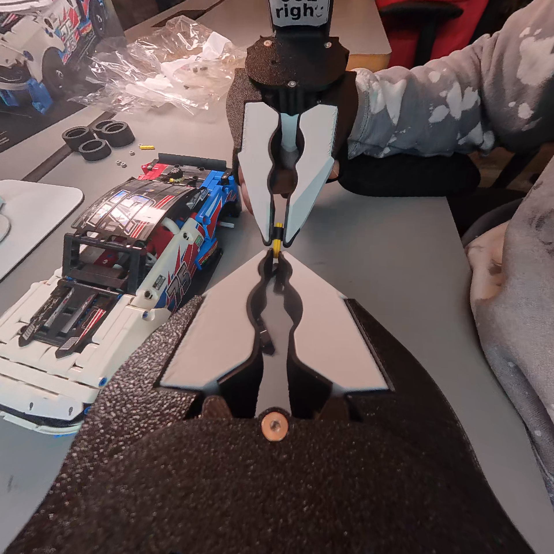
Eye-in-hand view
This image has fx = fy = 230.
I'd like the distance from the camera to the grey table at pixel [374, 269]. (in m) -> Approx. 0.240 meters.
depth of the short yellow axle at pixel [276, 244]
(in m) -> Approx. 0.147 meters.
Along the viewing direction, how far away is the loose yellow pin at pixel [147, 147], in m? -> Approx. 0.386 meters.
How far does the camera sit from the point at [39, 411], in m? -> Approx. 0.141 meters.
